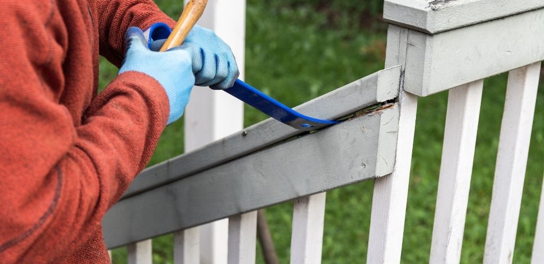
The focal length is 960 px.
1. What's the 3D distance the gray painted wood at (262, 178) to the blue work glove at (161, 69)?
Approx. 0.33 meters.
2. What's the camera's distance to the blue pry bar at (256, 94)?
Approx. 1.57 meters.
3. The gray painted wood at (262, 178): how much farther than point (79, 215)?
Approx. 0.34 meters.
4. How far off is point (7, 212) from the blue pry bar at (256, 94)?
Approx. 0.47 meters.
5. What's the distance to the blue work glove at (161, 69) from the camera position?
Approx. 1.46 meters.
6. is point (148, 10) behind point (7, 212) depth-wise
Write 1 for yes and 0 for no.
1
